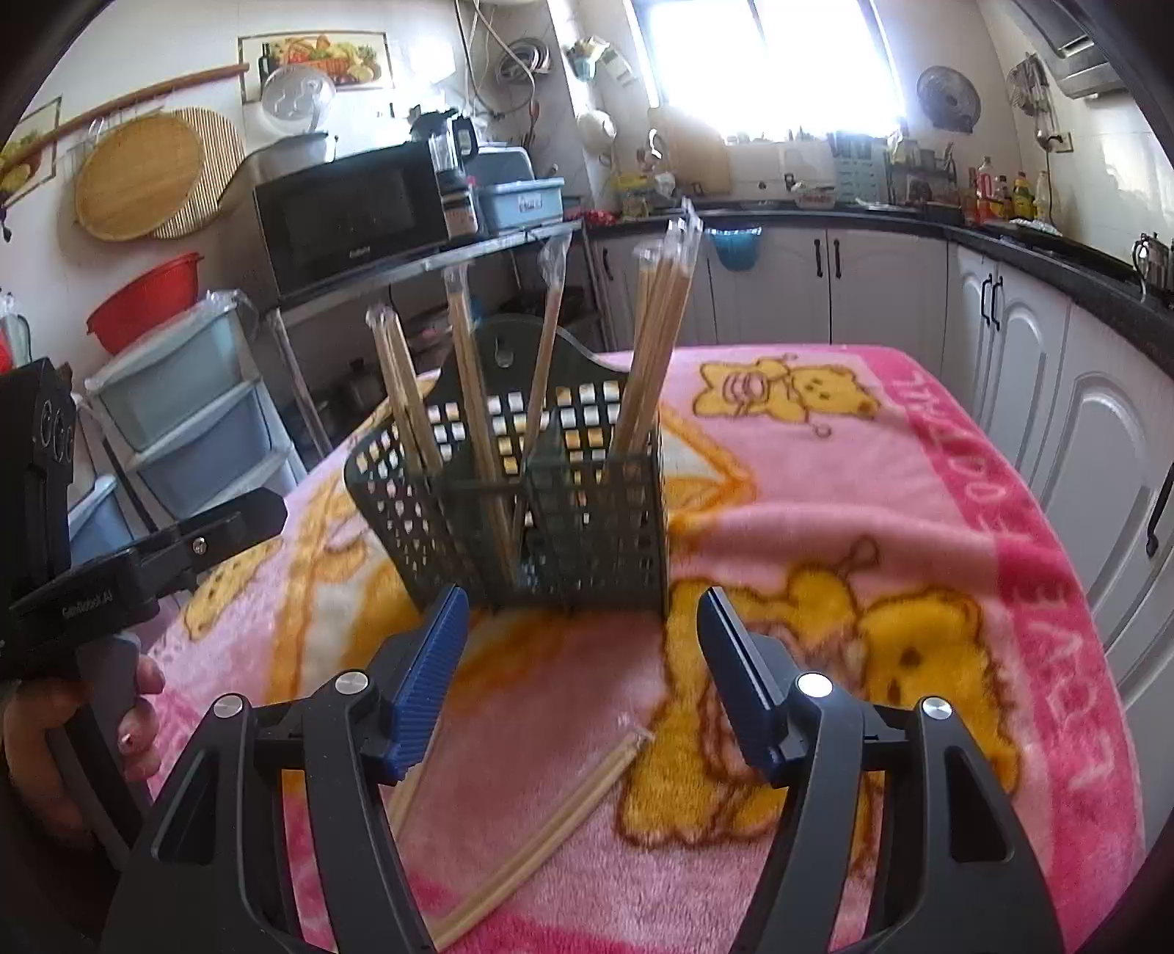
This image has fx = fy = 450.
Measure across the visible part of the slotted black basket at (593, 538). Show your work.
Real size ≈ 17.6 cm
Edge pixels: (502, 607), (513, 318)
Apparent size = √((513 - 502)² + (607 - 318)²) = 289 px
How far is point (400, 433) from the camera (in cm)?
27.8
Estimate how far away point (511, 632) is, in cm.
26.1
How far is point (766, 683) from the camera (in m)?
0.08
